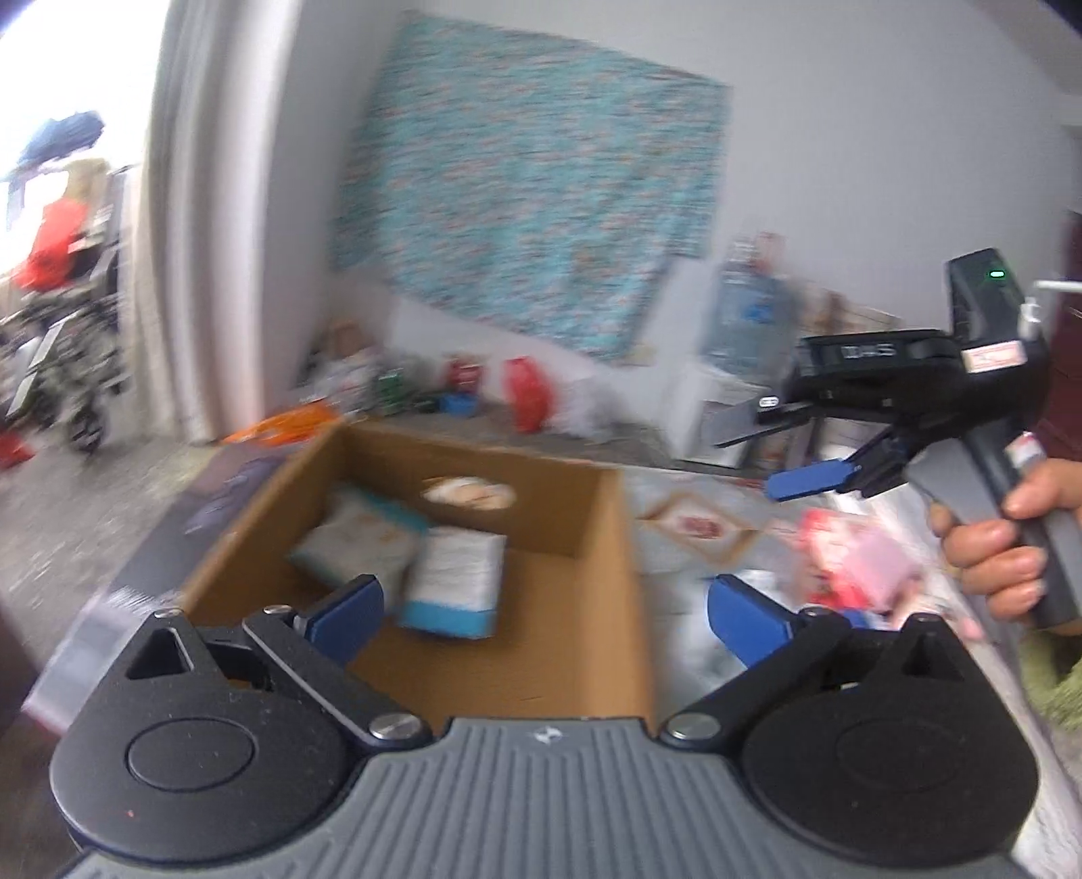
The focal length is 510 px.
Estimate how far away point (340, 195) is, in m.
1.628
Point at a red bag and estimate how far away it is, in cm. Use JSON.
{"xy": [527, 392], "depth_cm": 179.8}
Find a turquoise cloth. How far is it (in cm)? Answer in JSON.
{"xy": [527, 203], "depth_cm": 164.0}
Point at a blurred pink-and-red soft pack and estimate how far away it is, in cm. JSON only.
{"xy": [852, 554], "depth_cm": 52.7}
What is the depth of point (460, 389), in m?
1.912
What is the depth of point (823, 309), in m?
1.629
